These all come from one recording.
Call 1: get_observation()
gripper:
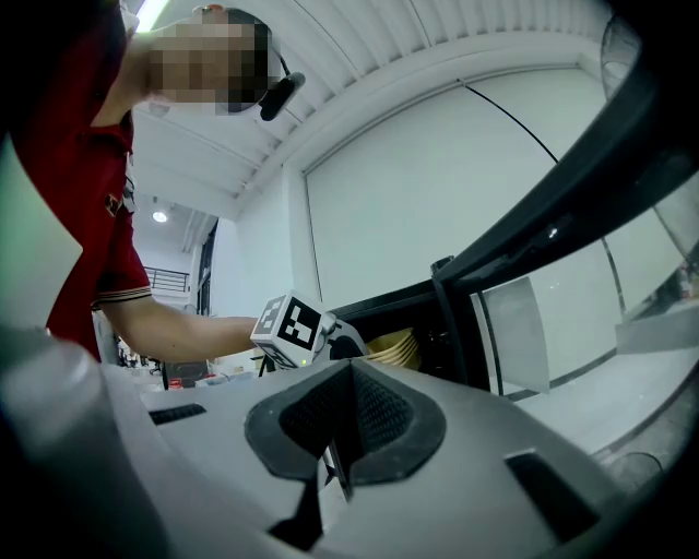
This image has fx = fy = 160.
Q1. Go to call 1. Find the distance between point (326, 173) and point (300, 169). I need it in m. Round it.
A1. 0.4

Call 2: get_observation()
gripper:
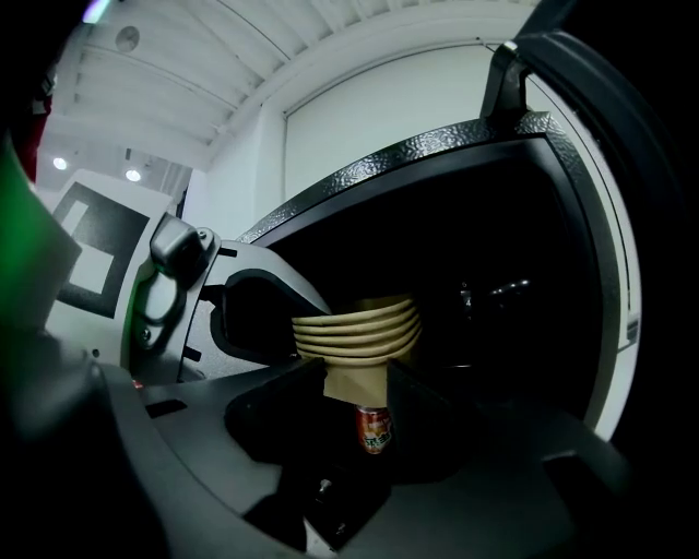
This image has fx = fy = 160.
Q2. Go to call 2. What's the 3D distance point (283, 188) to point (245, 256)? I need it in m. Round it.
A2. 1.1

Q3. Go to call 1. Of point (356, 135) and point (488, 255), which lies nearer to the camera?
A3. point (488, 255)

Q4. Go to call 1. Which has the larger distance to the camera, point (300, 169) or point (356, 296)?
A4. point (300, 169)

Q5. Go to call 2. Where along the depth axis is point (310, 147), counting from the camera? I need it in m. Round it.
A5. 0.9

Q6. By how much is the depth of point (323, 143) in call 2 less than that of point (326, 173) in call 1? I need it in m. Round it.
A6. 0.5

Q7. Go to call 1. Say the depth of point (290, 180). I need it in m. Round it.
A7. 1.4

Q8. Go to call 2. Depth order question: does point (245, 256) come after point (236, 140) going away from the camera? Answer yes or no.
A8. No

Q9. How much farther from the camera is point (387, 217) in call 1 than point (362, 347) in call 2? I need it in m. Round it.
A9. 0.9

